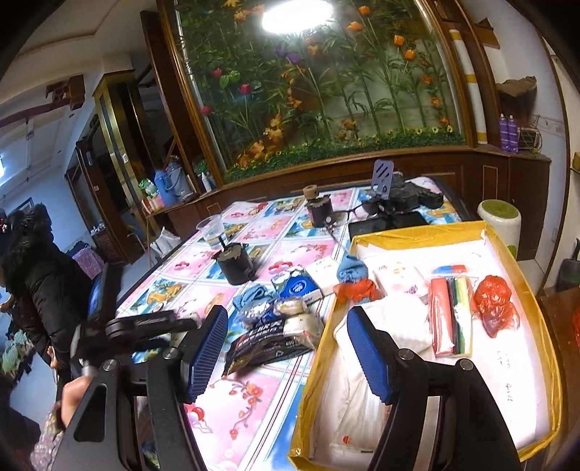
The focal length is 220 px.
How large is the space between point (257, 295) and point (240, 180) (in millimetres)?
1455

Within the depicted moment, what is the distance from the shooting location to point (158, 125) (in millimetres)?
1930

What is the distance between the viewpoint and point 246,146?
4.881 ft

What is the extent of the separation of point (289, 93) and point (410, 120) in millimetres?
771

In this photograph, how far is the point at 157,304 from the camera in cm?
43.2

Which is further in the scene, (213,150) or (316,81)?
(213,150)

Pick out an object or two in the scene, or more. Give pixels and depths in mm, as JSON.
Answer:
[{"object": "black foil pouch", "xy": [264, 347], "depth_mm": 231}]

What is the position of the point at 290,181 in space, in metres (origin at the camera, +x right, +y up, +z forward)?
(0.025, 0.458, 1.428)

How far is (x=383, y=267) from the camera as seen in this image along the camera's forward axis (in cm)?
28.0

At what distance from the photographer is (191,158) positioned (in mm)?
1635

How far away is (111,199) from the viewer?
9.426 ft

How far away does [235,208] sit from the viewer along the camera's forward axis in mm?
811

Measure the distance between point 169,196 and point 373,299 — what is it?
1999 millimetres

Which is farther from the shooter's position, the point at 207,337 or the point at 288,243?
the point at 288,243

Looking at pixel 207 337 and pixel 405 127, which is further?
pixel 405 127

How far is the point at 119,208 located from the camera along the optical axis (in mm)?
3046

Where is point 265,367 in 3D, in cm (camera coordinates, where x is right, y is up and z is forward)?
(-2.4, -13.9, 23.8)

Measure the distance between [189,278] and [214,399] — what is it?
1.090 feet
